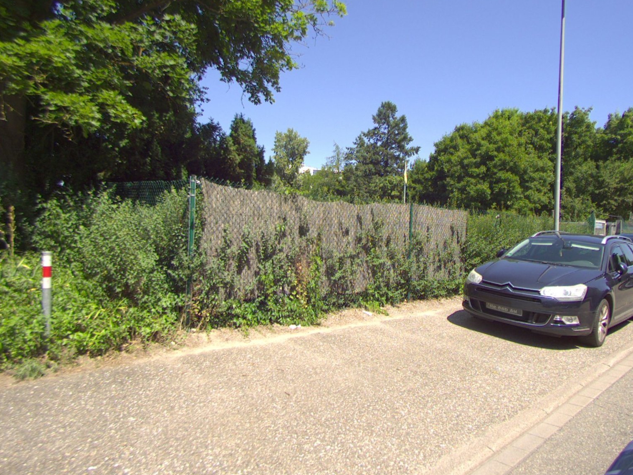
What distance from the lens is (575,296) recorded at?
5397mm

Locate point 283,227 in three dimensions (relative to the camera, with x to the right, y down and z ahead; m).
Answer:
(-0.45, -0.13, 5.70)

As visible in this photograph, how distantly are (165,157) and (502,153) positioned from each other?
35.8 m

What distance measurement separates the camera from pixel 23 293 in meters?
4.15

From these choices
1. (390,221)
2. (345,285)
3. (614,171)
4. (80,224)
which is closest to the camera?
(80,224)

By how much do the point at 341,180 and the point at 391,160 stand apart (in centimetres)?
1435

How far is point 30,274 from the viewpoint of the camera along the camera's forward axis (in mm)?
4912

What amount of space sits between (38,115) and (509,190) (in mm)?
40216

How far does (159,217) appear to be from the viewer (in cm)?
530

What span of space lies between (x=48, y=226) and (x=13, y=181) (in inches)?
69.9

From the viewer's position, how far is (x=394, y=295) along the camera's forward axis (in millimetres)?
7286

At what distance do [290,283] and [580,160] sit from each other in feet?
142

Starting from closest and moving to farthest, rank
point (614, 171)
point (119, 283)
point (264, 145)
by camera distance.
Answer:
point (119, 283) < point (264, 145) < point (614, 171)

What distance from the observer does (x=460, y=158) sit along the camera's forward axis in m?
40.7

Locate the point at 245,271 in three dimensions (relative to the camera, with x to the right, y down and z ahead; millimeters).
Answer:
(-928, 430, 5412)

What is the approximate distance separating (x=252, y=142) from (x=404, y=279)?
3884 millimetres

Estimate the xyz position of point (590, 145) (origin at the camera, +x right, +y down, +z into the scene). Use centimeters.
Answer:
(2647, -853, 4020)

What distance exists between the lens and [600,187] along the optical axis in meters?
36.9

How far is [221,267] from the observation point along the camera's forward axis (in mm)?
5116

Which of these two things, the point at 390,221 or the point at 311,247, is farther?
the point at 390,221

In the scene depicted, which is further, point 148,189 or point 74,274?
point 148,189

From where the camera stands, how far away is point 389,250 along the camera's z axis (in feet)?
23.0

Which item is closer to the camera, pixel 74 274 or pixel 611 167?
pixel 74 274
